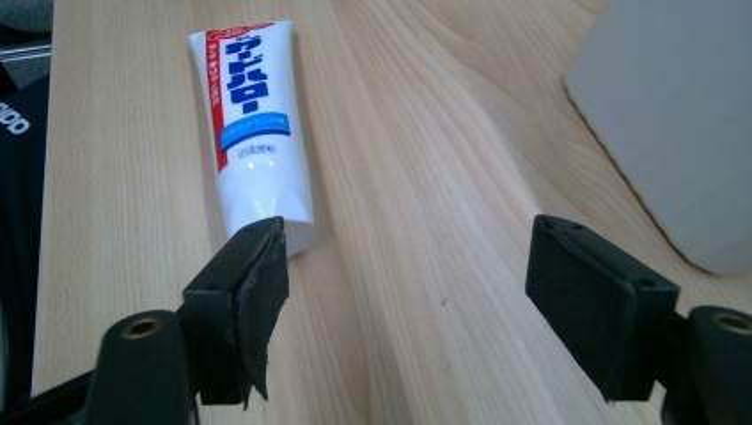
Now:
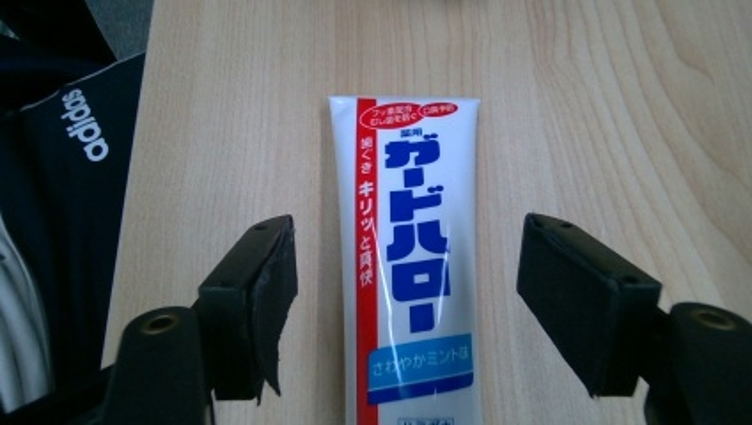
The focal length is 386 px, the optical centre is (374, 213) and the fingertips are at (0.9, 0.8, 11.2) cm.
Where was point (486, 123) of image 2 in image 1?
[303, 40]
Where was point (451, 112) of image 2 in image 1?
[269, 25]
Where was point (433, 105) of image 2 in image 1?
[257, 24]
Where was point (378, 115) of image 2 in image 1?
[220, 34]
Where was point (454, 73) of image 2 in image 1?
[278, 16]
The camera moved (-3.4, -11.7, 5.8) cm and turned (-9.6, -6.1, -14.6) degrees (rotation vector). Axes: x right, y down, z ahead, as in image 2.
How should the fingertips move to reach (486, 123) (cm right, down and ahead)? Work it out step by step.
Match in image 1: (303, 40)
Lens distortion: small
Without the rotation = (303, 40) rotated by (9.6, 6.1, 14.6) degrees = (398, -51)
Parallax in y = -51 - 123 = -174 px
Pixels from centre = -51 - 213 = -264 px
Depth = (focal length * move down - pixels from centre * move ahead) / parallax = (386 * (-11.7) - (-264) * 5.8) / (-174) = (-4516.2 - (-1531.2)) / (-174) = -2985 / (-174) = 17.2 cm
Right of the camera = (x - centre x) * depth / focal length = (486 - 374) * 17.2 / 386 = 5.0 cm
Down from the camera = (y - centre y) * depth / focal length = (123 - 213) * 17.2 / 386 = -4.0 cm
From the fingertips = (right, down, depth) - fingertips = (5.0, -4.0, 17.2) - (0.9, 0.8, 11.2) = (4.1, -4.8, 6.0) cm
Between the fingers? no
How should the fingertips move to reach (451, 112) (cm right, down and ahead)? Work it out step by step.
Match in image 1: (269, 25)
Lens distortion: small
Without the rotation = (269, 25) rotated by (9.6, 6.1, 14.6) degrees = (366, -76)
Parallax in y = -76 - 112 = -188 px
Pixels from centre = -76 - 213 = -289 px
Depth = (focal length * move down - pixels from centre * move ahead) / parallax = (386 * (-11.7) - (-289) * 5.8) / (-188) = (-4516.2 - (-1676.2)) / (-188) = -2840 / (-188) = 15.1 cm
Right of the camera = (x - centre x) * depth / focal length = (451 - 374) * 15.1 / 386 = 3.0 cm
Down from the camera = (y - centre y) * depth / focal length = (112 - 213) * 15.1 / 386 = -4.0 cm
From the fingertips = (right, down, depth) - fingertips = (3.0, -4.0, 15.1) - (0.9, 0.8, 11.2) = (2.1, -4.8, 3.9) cm
Between the fingers? no
